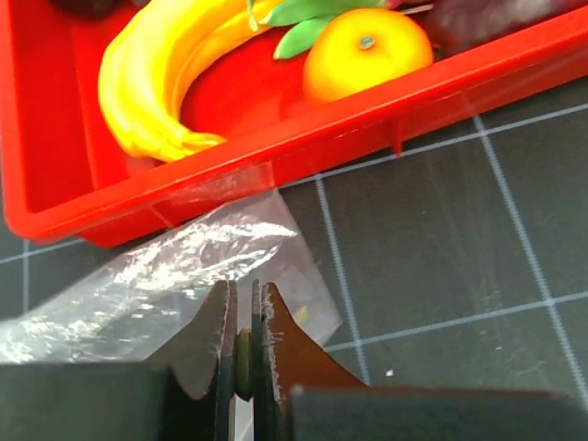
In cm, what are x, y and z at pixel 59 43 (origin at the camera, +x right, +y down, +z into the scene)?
(-18.2, -13.8, 37.2)

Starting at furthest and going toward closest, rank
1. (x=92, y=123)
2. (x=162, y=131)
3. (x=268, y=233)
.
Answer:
(x=92, y=123), (x=268, y=233), (x=162, y=131)

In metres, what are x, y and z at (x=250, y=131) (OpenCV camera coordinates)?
(-0.030, -0.060, 0.336)

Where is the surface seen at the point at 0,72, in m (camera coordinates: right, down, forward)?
(-0.183, -0.093, 0.296)

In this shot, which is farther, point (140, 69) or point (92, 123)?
point (92, 123)

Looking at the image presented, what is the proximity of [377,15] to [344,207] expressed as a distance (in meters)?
0.112

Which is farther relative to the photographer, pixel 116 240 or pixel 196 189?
pixel 116 240

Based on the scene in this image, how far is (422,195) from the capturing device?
0.305m

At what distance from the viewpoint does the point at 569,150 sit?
0.301 m

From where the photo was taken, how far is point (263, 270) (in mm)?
303

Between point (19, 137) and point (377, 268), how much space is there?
22.2 centimetres

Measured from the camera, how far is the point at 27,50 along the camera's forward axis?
320 millimetres

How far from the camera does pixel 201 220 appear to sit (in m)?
0.317

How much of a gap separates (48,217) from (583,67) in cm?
31.2

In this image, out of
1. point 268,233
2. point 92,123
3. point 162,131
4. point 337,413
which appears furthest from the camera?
point 92,123

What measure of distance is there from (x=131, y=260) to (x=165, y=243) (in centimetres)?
2.6

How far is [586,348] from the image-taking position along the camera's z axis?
26.0 cm

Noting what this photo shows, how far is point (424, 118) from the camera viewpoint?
28.9cm

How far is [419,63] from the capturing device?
0.276 meters

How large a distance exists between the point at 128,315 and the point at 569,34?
0.283 metres

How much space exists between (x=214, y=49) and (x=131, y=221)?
0.135 metres

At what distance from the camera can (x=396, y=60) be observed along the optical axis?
273 millimetres

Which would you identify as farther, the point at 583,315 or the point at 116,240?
the point at 116,240
